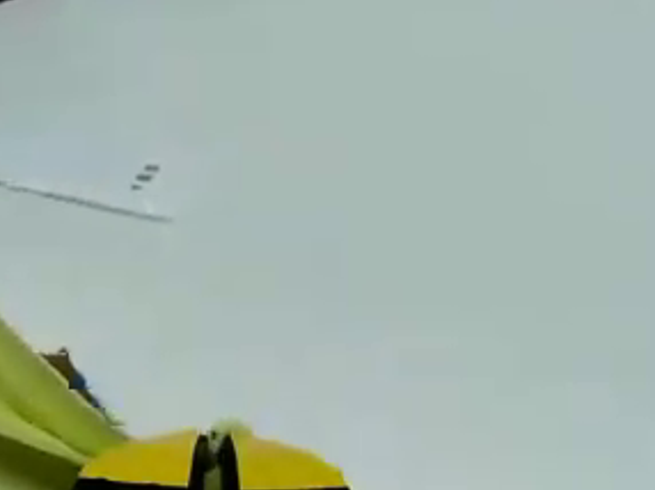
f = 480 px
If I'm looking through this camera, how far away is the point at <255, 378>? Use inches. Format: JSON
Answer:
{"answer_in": 7.8}
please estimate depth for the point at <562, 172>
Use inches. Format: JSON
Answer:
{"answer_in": 10.4}
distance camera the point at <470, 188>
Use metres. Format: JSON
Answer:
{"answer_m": 0.264}
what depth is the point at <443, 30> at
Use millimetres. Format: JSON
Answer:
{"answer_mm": 410}
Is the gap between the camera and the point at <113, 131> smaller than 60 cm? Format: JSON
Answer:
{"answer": true}
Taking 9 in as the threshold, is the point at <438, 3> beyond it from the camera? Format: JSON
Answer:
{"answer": true}
